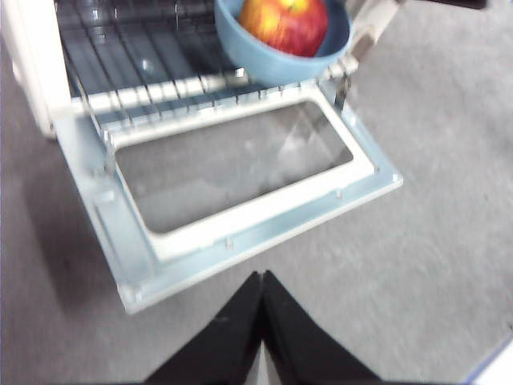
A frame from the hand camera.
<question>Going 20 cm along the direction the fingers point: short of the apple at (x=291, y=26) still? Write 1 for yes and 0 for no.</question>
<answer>1</answer>
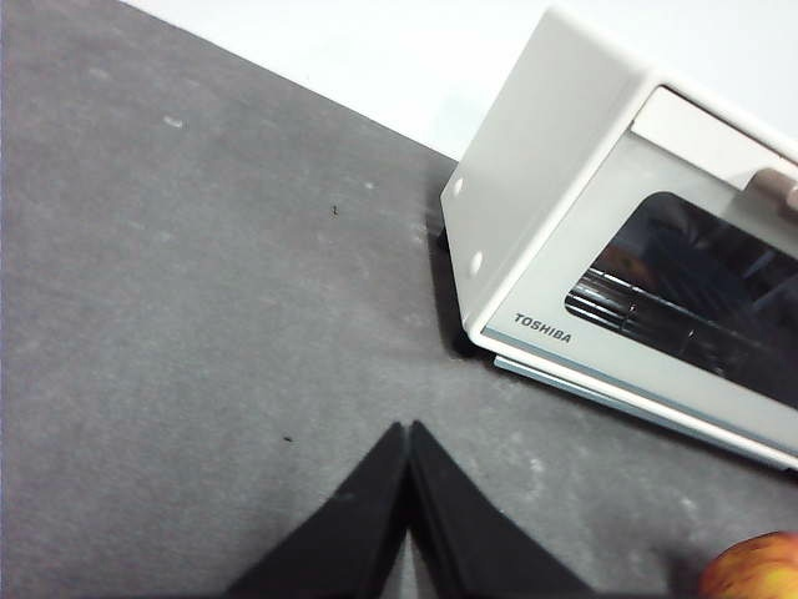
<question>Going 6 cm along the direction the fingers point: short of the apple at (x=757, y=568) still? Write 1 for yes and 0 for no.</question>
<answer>1</answer>
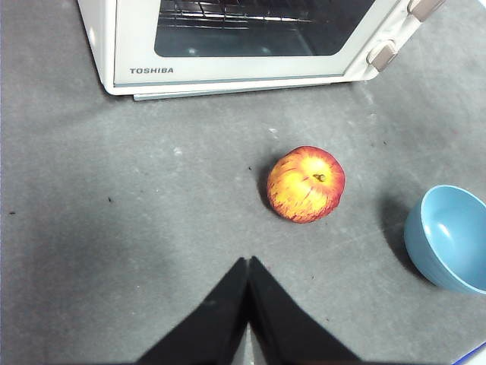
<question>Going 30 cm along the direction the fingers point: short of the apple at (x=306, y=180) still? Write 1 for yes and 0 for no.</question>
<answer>0</answer>
